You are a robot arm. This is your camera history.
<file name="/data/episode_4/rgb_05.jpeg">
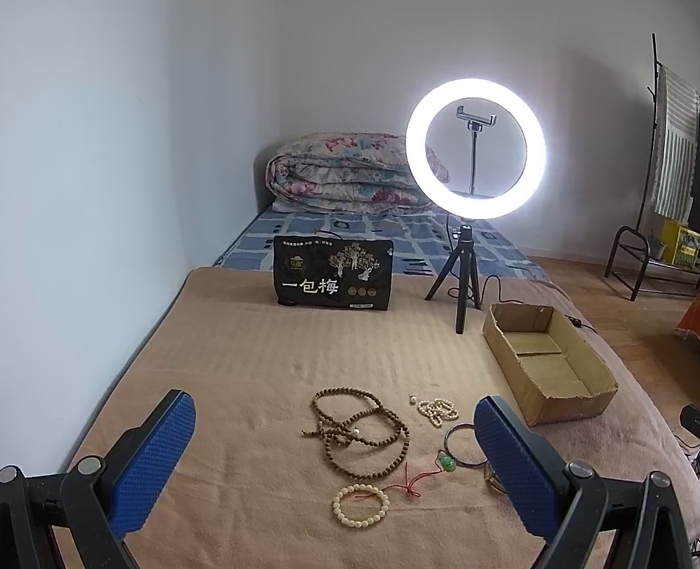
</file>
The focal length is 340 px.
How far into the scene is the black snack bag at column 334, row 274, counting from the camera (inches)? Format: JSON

{"result_in": 26}

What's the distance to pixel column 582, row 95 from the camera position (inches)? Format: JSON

{"result_in": 58}

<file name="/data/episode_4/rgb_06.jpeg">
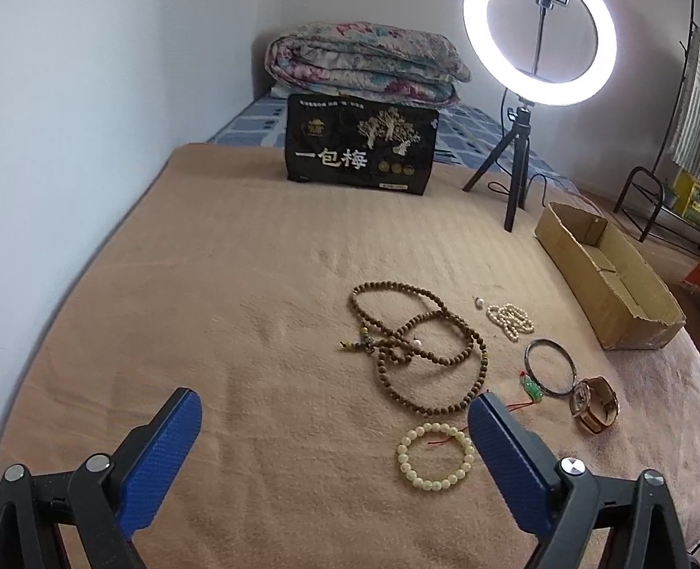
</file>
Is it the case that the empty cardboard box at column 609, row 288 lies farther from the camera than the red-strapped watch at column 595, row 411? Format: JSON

{"result": true}

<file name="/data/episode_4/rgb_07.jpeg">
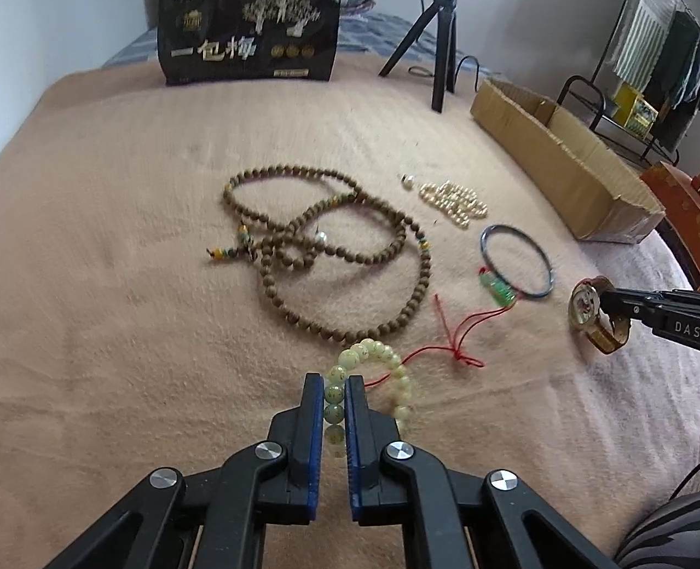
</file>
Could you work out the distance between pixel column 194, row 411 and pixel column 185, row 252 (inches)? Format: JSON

{"result_in": 4}

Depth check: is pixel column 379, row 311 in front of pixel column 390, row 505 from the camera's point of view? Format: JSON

{"result": false}

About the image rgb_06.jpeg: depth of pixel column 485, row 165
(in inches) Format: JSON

{"result_in": 22}

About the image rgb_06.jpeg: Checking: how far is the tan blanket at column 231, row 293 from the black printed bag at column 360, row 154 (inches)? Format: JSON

{"result_in": 12}

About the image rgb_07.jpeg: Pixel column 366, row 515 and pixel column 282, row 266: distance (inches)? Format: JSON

{"result_in": 6}

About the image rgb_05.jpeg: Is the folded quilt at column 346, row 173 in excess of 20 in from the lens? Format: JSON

{"result": true}

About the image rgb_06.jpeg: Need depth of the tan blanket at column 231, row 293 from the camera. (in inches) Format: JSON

{"result_in": 13}

